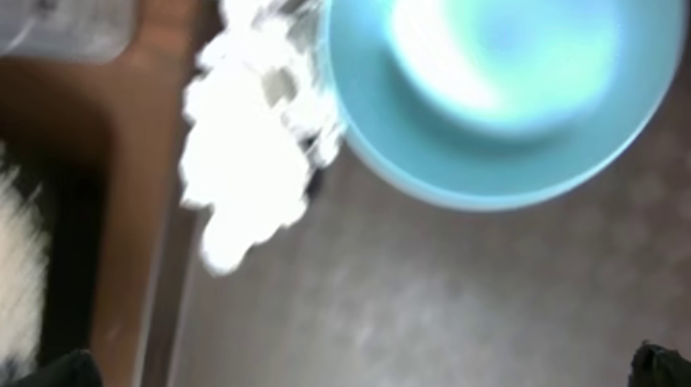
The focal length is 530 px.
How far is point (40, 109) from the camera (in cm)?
30.9
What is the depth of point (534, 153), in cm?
21.3
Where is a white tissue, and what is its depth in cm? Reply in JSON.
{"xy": [247, 154], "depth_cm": 24.2}
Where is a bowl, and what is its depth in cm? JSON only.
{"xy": [507, 58], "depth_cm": 22.1}
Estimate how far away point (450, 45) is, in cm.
22.7
